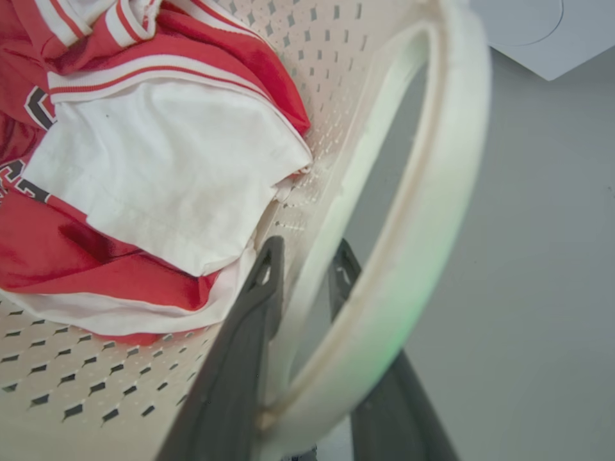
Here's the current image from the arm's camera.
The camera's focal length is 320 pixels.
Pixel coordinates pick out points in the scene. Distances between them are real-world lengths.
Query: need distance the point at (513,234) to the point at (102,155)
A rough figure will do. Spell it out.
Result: three hundred six millimetres
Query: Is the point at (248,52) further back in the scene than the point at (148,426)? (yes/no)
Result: yes
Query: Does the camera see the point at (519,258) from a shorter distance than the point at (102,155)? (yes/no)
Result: no
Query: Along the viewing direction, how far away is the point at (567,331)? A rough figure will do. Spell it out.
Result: two hundred sixty-three millimetres
